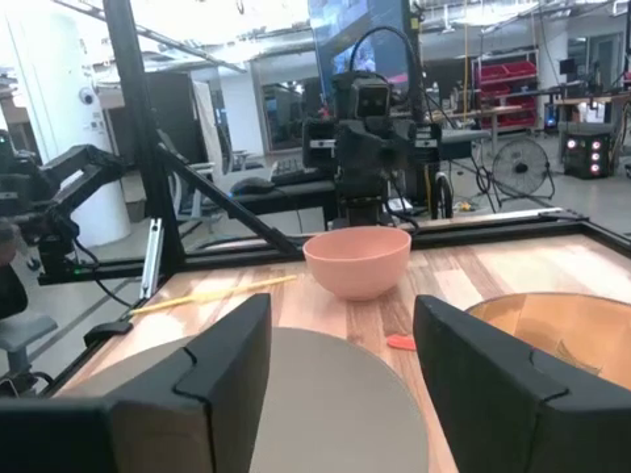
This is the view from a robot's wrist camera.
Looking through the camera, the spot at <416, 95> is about 97.3 centimetres away.
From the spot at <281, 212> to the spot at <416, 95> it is 45.0 centimetres.
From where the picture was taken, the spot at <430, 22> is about 466.0 centimetres away.
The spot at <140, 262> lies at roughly 82.5 centimetres from the camera.
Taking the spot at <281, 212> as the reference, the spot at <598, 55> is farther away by 354.1 centimetres.
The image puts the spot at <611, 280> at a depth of 54.8 centimetres.
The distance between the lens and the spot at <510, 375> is 6.6 centimetres.
